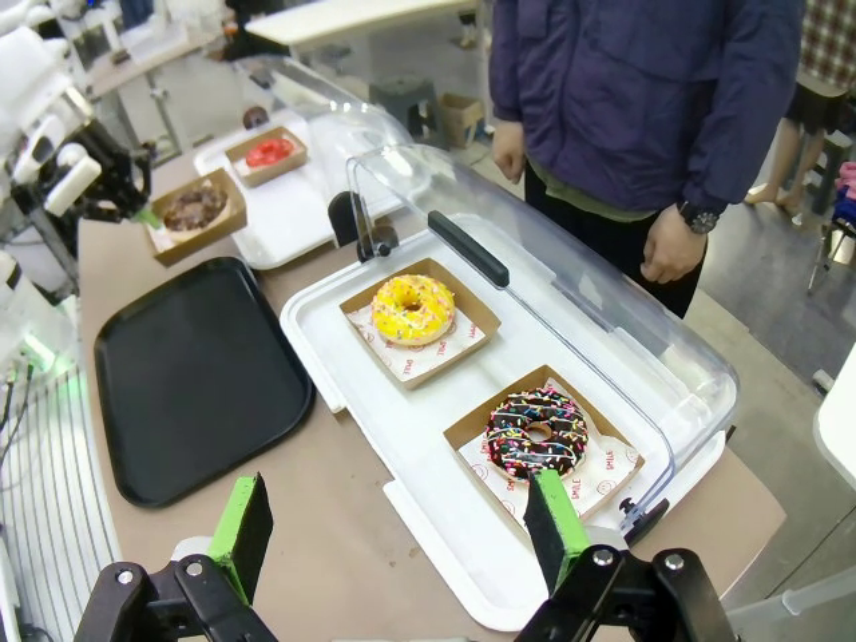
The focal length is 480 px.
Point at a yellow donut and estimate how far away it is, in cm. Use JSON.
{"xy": [415, 306], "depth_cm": 55.2}
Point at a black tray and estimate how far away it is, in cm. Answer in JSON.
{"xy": [203, 381], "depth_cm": 54.7}
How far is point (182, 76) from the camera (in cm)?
308.2
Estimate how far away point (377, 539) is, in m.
0.413
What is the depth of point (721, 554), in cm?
36.1
